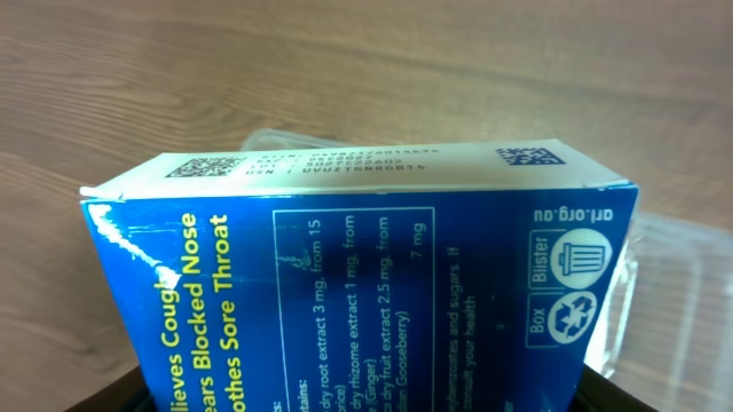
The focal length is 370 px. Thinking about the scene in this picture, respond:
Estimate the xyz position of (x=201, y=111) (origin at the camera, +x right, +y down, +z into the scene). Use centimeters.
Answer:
(-17.7, -10.1, 40.3)

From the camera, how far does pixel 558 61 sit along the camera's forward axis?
329 millimetres

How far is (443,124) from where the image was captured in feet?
1.130

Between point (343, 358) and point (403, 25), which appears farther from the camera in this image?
point (403, 25)

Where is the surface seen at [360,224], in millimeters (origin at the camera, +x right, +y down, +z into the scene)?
(0, 3, 55)

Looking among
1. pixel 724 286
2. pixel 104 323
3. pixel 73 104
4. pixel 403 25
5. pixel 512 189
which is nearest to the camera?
pixel 512 189

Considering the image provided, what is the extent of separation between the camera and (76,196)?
425 mm

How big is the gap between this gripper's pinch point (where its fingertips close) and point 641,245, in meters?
0.302

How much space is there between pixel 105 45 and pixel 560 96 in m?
0.510

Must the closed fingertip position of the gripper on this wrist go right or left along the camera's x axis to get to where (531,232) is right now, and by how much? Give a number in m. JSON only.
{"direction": "right", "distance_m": 0.025}

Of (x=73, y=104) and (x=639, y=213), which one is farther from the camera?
(x=73, y=104)

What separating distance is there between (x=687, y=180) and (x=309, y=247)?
1.184ft

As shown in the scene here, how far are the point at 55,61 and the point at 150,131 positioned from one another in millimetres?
181

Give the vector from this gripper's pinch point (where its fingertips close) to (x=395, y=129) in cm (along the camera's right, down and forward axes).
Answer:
(3.1, -10.6, 25.9)

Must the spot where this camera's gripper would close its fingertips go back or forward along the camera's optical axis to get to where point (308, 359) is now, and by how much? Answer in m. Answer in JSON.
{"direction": "back", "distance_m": 0.033}

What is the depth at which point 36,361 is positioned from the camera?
40.7 cm

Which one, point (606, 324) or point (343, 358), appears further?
point (606, 324)

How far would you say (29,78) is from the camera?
465 mm

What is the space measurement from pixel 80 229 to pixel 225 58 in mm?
253

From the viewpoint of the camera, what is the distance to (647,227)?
0.297m

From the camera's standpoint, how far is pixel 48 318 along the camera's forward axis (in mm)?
410

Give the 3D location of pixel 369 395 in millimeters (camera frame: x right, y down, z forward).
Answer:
(1, 33, 63)

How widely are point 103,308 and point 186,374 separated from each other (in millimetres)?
426

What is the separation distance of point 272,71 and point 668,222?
1.267 feet

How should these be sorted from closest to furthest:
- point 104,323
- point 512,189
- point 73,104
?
point 512,189 < point 104,323 < point 73,104

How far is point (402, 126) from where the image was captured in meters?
0.353

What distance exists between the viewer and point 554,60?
13.00 inches
